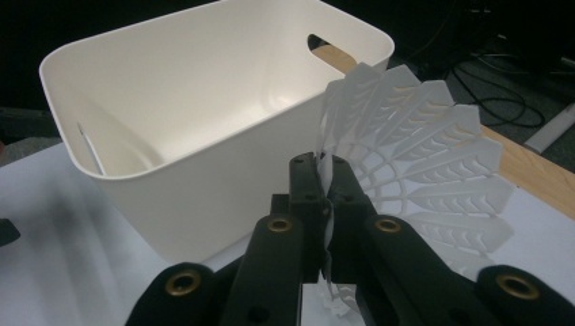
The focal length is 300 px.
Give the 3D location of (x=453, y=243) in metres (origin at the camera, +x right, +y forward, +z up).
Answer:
(0.087, 0.153, -0.043)

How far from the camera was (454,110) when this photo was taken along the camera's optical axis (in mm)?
136

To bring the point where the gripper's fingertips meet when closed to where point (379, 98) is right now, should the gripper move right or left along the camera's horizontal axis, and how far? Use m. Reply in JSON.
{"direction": "right", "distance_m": 0.036}

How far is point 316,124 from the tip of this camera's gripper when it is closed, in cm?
12.1

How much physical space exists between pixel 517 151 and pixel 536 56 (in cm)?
141.6

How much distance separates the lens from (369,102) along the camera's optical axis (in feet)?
0.48

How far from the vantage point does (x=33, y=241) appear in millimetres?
291

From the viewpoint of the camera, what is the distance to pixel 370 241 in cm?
6.7

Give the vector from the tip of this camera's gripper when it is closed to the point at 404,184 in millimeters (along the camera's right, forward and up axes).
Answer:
(60, 59, -6)

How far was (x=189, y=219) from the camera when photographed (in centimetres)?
21.2

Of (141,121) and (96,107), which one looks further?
(141,121)

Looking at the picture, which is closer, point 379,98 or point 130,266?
point 379,98

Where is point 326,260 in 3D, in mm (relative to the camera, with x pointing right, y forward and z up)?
(11, 81, -27)

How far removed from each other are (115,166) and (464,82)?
1.73 meters

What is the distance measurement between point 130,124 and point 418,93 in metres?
0.30

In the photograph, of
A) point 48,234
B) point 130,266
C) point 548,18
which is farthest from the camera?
point 548,18

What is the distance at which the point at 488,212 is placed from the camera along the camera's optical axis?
145 millimetres

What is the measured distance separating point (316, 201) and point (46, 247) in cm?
32.7

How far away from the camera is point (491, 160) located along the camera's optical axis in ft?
0.45

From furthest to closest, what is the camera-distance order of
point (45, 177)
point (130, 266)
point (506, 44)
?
point (506, 44), point (45, 177), point (130, 266)

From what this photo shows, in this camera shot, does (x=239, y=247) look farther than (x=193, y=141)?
No

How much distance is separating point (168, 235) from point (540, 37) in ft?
5.79

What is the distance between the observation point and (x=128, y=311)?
0.25m

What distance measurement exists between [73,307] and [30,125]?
0.16 m

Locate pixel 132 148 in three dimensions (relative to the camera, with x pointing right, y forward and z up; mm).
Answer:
(-176, 334, 15)

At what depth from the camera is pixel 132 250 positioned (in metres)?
0.28

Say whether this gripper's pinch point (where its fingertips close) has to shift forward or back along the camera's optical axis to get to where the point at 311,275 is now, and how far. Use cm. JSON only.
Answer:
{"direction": "back", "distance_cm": 3.1}
